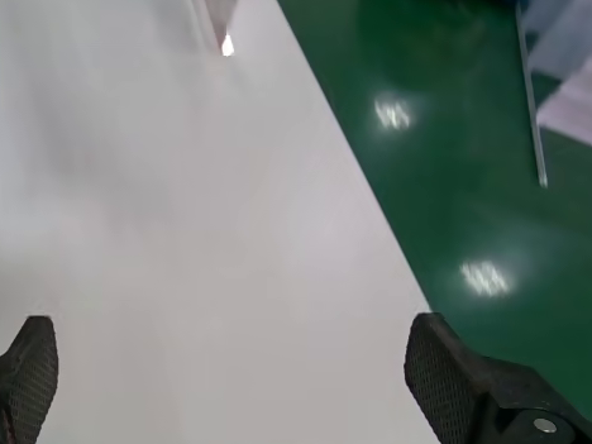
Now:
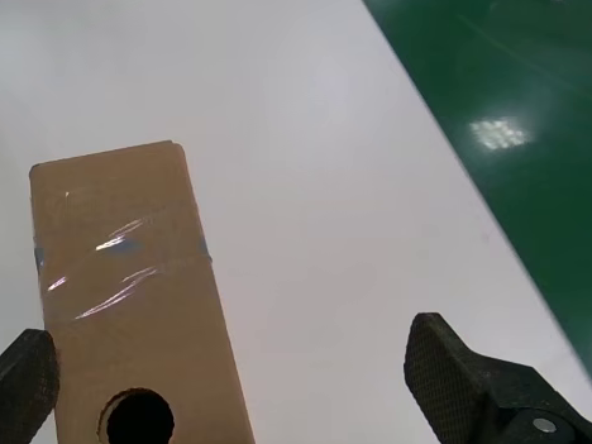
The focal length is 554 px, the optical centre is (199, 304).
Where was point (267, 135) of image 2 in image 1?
[285, 359]
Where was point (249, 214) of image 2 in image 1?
[266, 433]
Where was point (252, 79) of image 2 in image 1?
[274, 305]
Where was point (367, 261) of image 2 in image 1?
out of view
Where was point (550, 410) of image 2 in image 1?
on the gripper
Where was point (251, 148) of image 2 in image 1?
[270, 370]
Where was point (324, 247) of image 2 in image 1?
out of view
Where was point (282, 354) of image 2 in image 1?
out of view
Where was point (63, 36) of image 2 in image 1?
[116, 248]
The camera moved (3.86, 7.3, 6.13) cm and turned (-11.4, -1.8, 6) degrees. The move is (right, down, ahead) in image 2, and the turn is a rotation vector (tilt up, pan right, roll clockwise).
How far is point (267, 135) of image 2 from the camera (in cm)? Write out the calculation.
Match in image 1: (285, 359)
Lens distortion: small
Without the rotation = (285, 359) rotated by (11.4, 1.8, -6) degrees = (303, 238)
Disparity in y = 238 − 135 = 103 px
Pixels from centre = 238 − 304 = -66 px
Depth = (focal length × move down − pixels from centre × move ahead) / disparity = (554 × 7.3 − (-66) × 6.13) / 103 = (4044.2 − (-404.58)) / 103 = 4448.78 / 103 = 43.2 cm
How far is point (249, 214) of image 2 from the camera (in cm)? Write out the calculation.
Match in image 1: (266, 433)
Lens distortion: small
Without the rotation = (266, 433) rotated by (11.4, 1.8, -6) degrees = (289, 313)
Disparity in y = 313 − 214 = 99 px
Pixels from centre = 313 − 304 = 9 px
Depth = (focal length × move down − pixels from centre × move ahead) / disparity = (554 × 7.3 − 9 × 6.13) / 99 = (4044.2 − 55.17) / 99 = 3989.03 / 99 = 40.3 cm
